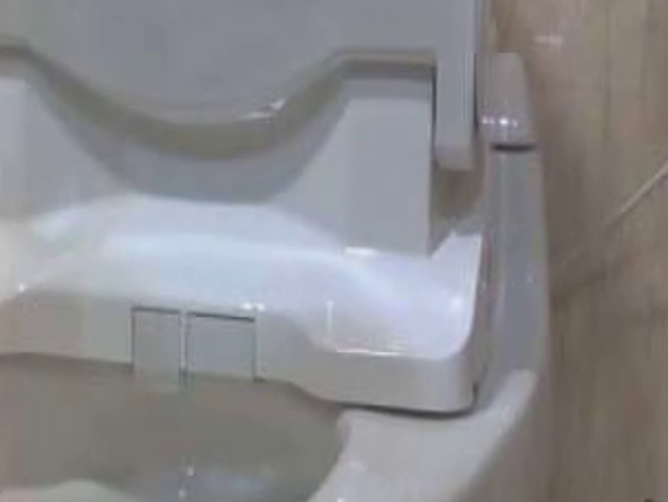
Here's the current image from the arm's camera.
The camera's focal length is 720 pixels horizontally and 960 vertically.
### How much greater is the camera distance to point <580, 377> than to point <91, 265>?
About 10.3 in

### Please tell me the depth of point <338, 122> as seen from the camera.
About 17.4 in

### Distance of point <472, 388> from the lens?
About 16.2 in

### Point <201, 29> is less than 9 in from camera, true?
No

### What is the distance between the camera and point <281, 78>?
About 17.5 in

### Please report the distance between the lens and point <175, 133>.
About 19.3 in

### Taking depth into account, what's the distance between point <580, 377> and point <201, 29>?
About 19.6 in

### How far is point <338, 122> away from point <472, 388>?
About 5.8 in

